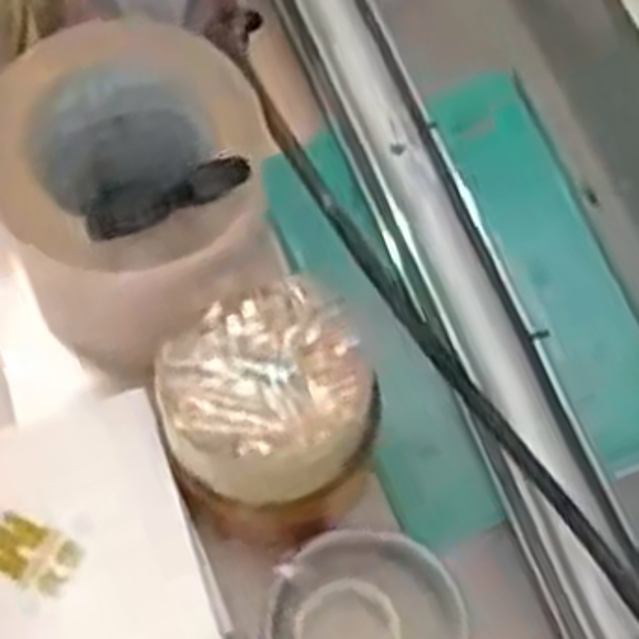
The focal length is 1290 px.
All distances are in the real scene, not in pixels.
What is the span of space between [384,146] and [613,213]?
0.13 metres

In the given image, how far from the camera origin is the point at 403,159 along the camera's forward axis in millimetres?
591

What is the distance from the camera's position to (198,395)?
1.603 feet

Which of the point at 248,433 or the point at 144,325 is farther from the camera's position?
the point at 144,325

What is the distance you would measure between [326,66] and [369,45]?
2.3cm

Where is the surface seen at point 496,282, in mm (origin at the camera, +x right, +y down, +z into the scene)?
(79, -17, 573)

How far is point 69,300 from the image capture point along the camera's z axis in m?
0.57

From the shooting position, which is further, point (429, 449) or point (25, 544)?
point (429, 449)

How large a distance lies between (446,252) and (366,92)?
0.09 meters

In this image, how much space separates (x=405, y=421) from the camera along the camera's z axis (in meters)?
0.64

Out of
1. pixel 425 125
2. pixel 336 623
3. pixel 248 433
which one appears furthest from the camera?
pixel 425 125

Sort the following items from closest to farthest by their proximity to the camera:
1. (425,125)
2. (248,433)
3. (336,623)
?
(248,433)
(336,623)
(425,125)

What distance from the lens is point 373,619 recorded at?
539 mm

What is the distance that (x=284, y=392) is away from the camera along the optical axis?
19.24 inches

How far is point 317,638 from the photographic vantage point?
534 mm

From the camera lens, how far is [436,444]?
63.3cm

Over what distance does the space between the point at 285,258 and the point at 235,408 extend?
16.9 centimetres

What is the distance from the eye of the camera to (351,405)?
19.24 inches

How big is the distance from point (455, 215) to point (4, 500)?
0.760ft

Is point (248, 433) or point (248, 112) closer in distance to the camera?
point (248, 433)

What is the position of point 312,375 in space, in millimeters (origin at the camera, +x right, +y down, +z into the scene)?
(-3, 21, 493)

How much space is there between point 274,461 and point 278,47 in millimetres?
275

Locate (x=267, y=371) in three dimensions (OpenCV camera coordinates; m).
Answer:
(-0.020, 0.020, 0.492)
